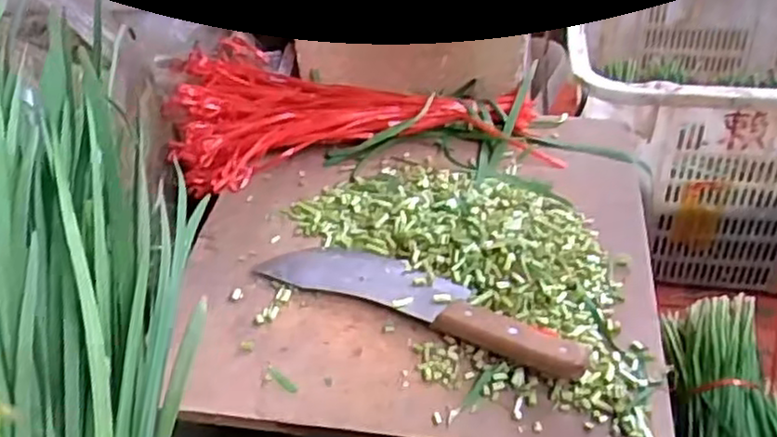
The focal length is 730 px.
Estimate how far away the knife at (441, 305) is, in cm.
61.5
